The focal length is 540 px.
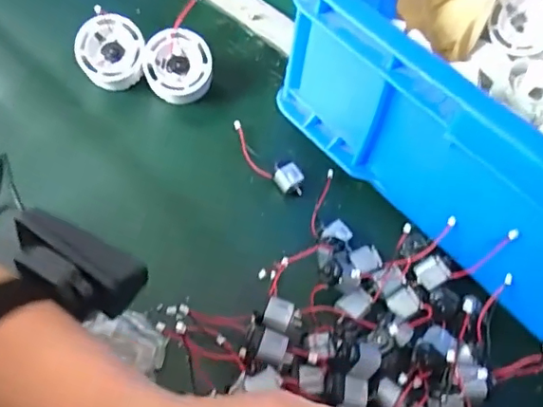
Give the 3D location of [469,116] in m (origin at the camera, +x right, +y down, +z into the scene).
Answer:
(0.105, -0.046, 0.288)

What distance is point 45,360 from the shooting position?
237 mm

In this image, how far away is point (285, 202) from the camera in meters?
0.415

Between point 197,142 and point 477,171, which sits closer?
point 477,171

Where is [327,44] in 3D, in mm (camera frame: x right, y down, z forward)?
(38, -106, 364)

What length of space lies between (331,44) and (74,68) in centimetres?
23.8

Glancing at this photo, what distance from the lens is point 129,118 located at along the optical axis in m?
0.455

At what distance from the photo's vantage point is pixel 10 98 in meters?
0.454

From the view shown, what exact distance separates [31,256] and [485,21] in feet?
1.218

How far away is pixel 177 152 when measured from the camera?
17.20 inches

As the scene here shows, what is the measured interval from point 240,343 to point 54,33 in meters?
0.344

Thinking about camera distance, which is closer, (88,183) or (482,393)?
(482,393)

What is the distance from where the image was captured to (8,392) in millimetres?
235

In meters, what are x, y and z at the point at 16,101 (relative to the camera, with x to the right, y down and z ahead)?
(-0.212, -0.084, 0.454)

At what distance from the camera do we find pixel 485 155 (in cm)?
29.7

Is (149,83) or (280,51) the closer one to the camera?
(149,83)

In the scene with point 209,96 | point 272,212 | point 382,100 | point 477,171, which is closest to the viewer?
point 477,171

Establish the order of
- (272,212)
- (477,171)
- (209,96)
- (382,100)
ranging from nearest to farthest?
(477,171) → (382,100) → (272,212) → (209,96)

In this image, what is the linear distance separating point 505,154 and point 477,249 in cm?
8.2

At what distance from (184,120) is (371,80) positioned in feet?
0.562

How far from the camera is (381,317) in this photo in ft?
1.159

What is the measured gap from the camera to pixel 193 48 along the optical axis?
0.451 metres

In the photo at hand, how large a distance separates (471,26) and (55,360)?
1.225 ft
